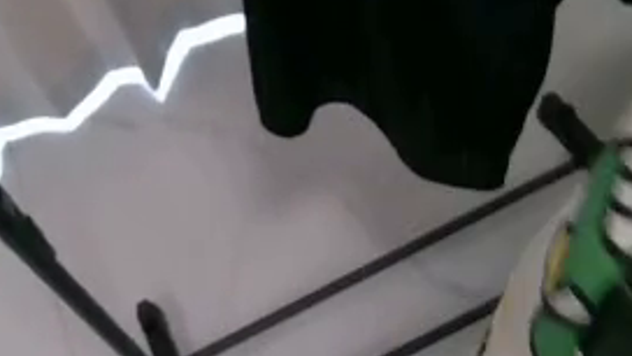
Estimate depth: pixel (472,166). Measure in centimetres. Estimated at 83.1 centimeters.
Which is at a greater distance from the camera, pixel (138,115) or pixel (289,126)? Pixel (138,115) is more distant.
how far is it pixel (472,166) to pixel (447,203)
Measure in centimetres. Roughly 42.9 centimeters in a straight line.
What's the depth of pixel (238,324) in this frame? Measure in centimetres. 116.3 centimeters or so.
Next, the distance between pixel (238,324) and pixel (365,352). Measure in centimetres. Looks like 20.3 centimeters.
